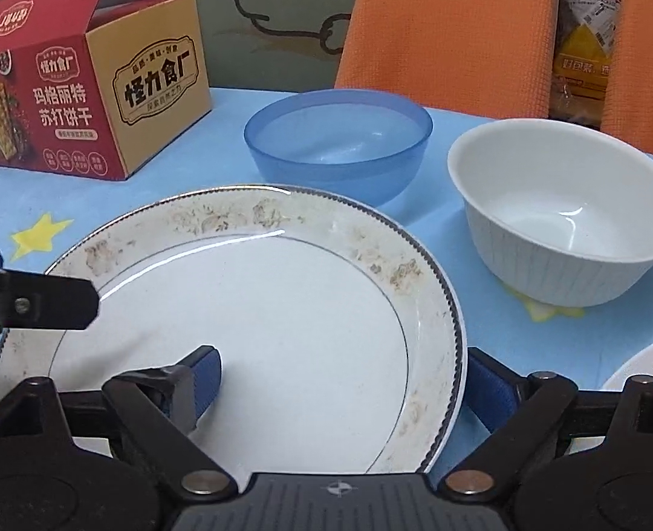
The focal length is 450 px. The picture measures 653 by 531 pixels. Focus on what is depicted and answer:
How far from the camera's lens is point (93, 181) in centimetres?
28.9

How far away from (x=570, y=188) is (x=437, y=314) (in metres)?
0.127

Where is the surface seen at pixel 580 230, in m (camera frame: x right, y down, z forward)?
(0.129, -0.016, 0.204)

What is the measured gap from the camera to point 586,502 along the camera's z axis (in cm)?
4.7

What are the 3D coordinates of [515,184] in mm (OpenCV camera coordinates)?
(96, -40, 213)

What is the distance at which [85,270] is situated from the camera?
0.565 feet

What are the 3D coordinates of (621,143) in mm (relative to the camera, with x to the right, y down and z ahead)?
(151, -61, 189)

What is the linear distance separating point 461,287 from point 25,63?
31.4cm

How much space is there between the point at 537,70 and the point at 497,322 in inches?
22.16

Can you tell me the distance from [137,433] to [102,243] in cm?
13.0

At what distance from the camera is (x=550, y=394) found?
8.2 centimetres

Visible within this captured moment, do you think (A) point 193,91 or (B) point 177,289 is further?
(A) point 193,91

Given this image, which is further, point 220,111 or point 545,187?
point 220,111

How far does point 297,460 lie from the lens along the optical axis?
0.122 meters

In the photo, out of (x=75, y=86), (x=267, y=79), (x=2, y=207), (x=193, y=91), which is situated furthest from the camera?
(x=267, y=79)

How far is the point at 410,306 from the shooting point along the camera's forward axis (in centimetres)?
15.1

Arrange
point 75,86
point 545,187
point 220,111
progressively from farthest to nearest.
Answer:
point 220,111 > point 75,86 > point 545,187

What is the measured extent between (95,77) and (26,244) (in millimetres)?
112

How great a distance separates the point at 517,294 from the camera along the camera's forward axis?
0.184 meters

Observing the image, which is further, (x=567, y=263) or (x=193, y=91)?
(x=193, y=91)

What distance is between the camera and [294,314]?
0.535 feet

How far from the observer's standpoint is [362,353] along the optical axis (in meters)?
0.147

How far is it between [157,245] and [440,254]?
12.9 cm
